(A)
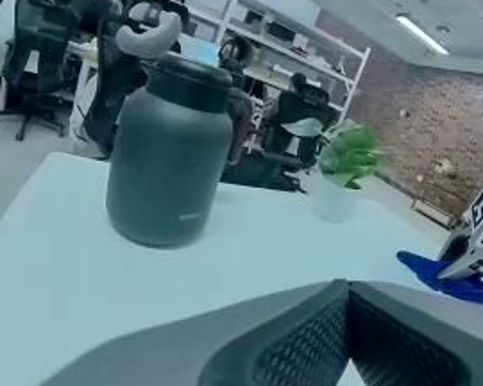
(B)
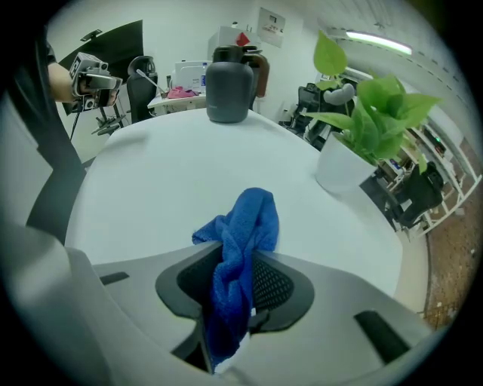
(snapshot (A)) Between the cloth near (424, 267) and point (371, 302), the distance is 0.4 m.
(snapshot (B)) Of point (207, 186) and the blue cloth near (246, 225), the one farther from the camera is point (207, 186).
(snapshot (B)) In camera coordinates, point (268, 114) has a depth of 2.2 m.
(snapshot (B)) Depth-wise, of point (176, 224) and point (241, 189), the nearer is point (176, 224).
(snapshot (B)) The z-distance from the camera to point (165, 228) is 0.1 m.
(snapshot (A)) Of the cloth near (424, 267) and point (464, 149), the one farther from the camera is point (464, 149).
